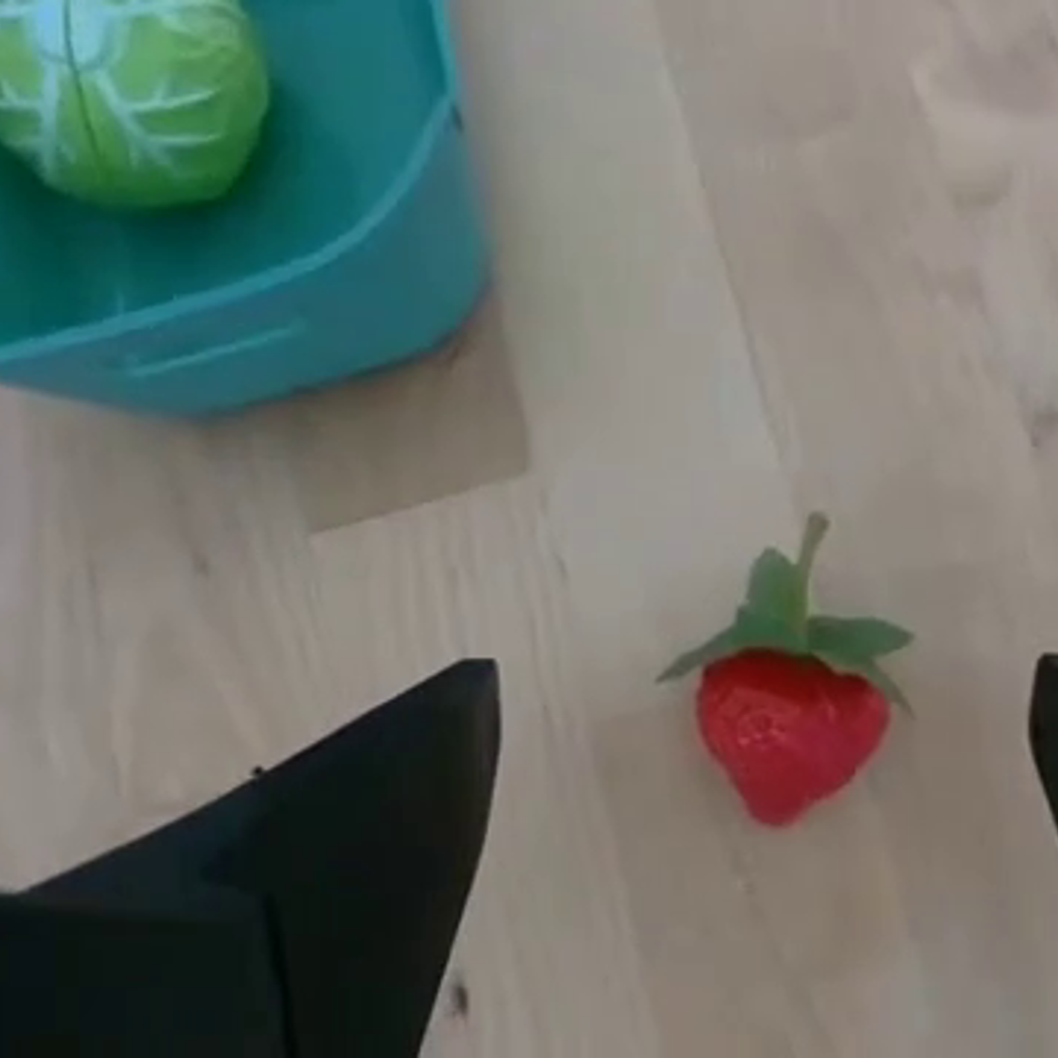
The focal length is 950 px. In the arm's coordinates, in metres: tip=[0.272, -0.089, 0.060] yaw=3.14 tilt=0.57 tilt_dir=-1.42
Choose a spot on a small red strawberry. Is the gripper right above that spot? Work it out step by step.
Small red strawberry: pixel (800, 692)
Where the gripper would land: (764, 699)
Gap right in the image ~ 0.006 m
Gap up in the image ~ 0.001 m
Image right, in the arm's axes = (cos(yaw), sin(yaw)) = (cos(3.14), sin(3.14)) = (-1.000, 0.002)
Image up, in the arm's axes = (-sin(yaw), cos(yaw)) = (-0.002, -1.000)
Move = gap right * image right + gap up * image up = 0.006 * (-1.000, 0.002) + 0.001 * (-0.002, -1.000) = (-0.006, -0.001) m
Goal = tip + move = (0.272, -0.089) + (-0.006, -0.001) = (0.266, -0.090) m
Length of the move = sqrt((-0.006)**2 + (-0.001)**2) = 0.006 m
Lined up (within 0.02 m)? 0.006 < 0.02, so yes
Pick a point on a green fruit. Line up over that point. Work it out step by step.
Green fruit: pixel (121, 83)
Where the gripper would land: (764, 699)
Gap right in the image ~ -0.107 m
Gap up in the image ~ 0.103 m
Image right, in the arm's axes = (cos(yaw), sin(yaw)) = (cos(3.14), sin(3.14)) = (-1.000, 0.002)
Image up, in the arm's axes = (-sin(yaw), cos(yaw)) = (-0.002, -1.000)
Move = gap right * image right + gap up * image up = -0.107 * (-1.000, 0.002) + 0.103 * (-0.002, -1.000) = (0.107, -0.103) m
Goal = tip + move = (0.272, -0.089) + (0.107, -0.103) = (0.379, -0.192) m
Length of the move = sqrt(0.107**2 + (-0.103)**2) = 0.149 m
Lined up before the move (within 0.02 m)? 0.149 >= 0.02, so no
